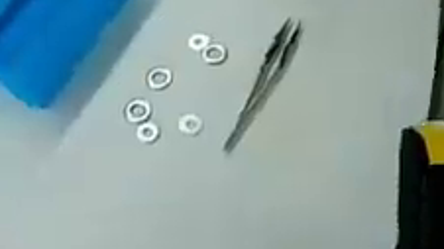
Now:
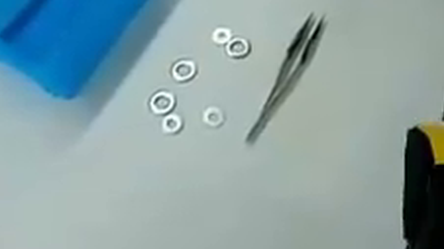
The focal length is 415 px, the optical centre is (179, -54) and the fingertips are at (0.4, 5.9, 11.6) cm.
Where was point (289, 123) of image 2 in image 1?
[267, 130]
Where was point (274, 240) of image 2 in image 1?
out of view
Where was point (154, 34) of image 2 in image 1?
[128, 41]
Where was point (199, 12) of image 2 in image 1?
[174, 18]
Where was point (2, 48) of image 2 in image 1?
out of view
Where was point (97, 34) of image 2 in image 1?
[71, 41]
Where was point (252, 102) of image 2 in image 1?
[229, 110]
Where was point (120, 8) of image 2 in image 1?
[95, 16]
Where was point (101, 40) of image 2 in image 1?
[75, 48]
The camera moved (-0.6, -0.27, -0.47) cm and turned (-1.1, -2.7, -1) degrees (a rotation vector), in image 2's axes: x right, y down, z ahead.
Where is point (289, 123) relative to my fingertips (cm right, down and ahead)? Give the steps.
In image 1: (267, 130)
Lens distortion: too large to triangulate
Estimated depth ≈ 26.4 cm
Right of the camera ≈ 7.7 cm
Down from the camera ≈ 12.4 cm
From the fingertips = (right, down, depth) − fingertips = (7.7, 12.4, 26.4) − (0.4, 5.9, 11.6) = (7.3, 6.5, 14.8) cm
Would closing now pinch that exact spot? no
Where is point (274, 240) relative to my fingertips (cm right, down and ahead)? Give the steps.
In image 1: out of view, so can't triangulate
Estimated depth ≈ 20.2 cm
Right of the camera ≈ 5.8 cm
Down from the camera ≈ 18.0 cm
From the fingertips = (right, down, depth) − fingertips = (5.8, 18.0, 20.2) − (0.4, 5.9, 11.6) = (5.4, 12.1, 8.6) cm
Would closing now pinch that exact spot? no
